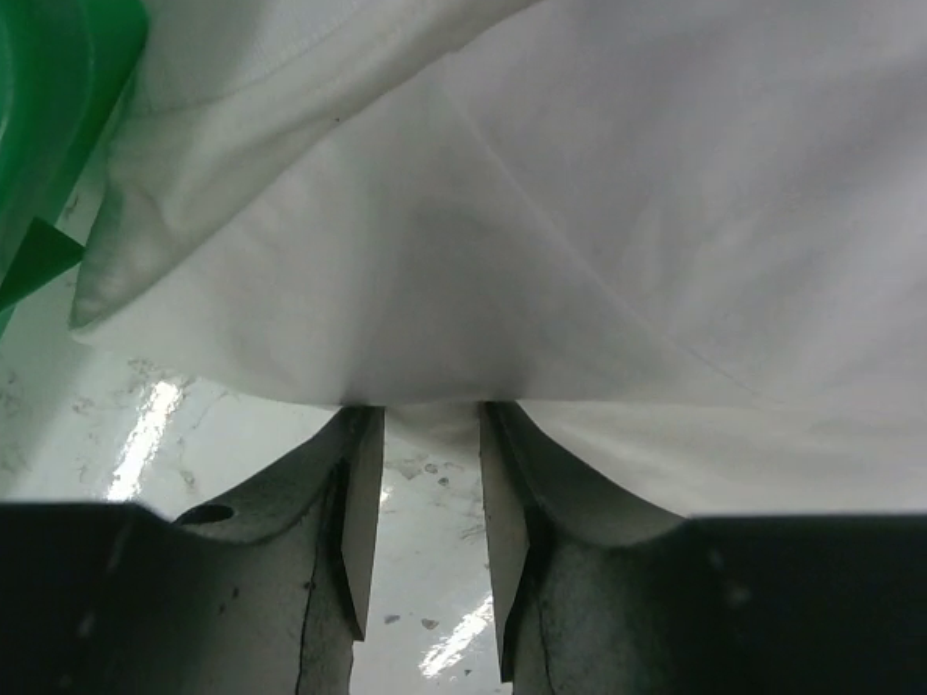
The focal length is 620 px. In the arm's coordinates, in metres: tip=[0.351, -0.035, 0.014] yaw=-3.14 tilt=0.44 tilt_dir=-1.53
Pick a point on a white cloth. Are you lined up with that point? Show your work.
White cloth: at (438, 172)
Where the gripper would land: (429, 391)
Error right in the image ~ 0.002 m
Error up in the image ~ 0.054 m
Image right, in the arm's axes = (cos(yaw), sin(yaw)) = (cos(-3.14), sin(-3.14)) = (-1.000, -0.002)
Image up, in the arm's axes = (-sin(yaw), cos(yaw)) = (0.002, -1.000)
Move = error right * image right + error up * image up = 0.002 * (-1.000, -0.002) + 0.054 * (0.002, -1.000) = (-0.002, -0.054) m
New position = tip + move = (0.351, -0.035) + (-0.002, -0.054) = (0.349, -0.089) m
Distance to move = sqrt((-0.002)**2 + (-0.054)**2) = 0.054 m
Lined up (within 0.02 m)? 0.054 >= 0.02, so no
